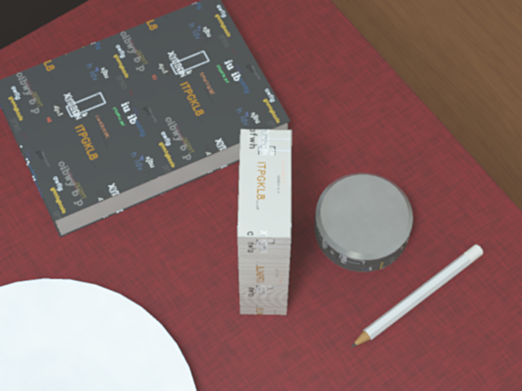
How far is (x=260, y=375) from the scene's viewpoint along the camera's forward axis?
102.8cm

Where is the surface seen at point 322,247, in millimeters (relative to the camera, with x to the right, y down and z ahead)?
(54, 46, 1068)

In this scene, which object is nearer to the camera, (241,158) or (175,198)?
(241,158)

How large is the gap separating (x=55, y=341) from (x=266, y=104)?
0.285 metres

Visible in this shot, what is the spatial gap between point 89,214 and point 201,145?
4.64 inches

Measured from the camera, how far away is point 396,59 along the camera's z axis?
1933mm

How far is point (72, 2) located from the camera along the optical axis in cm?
146.9

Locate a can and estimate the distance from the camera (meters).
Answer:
(363, 221), 1.054 meters

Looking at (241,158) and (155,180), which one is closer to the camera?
(241,158)

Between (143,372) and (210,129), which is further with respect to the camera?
(210,129)

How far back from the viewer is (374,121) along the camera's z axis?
114.0cm

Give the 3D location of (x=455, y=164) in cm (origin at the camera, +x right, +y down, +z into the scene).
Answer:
(18.0, -2.8, 112.0)

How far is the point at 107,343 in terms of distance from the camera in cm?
103.1

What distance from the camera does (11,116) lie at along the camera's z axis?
1101mm

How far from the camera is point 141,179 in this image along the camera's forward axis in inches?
42.22

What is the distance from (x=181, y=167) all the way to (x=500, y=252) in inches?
11.58

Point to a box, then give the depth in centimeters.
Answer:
(264, 221), 91.4 centimeters

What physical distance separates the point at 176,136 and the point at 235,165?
64 millimetres

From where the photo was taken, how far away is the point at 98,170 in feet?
3.531
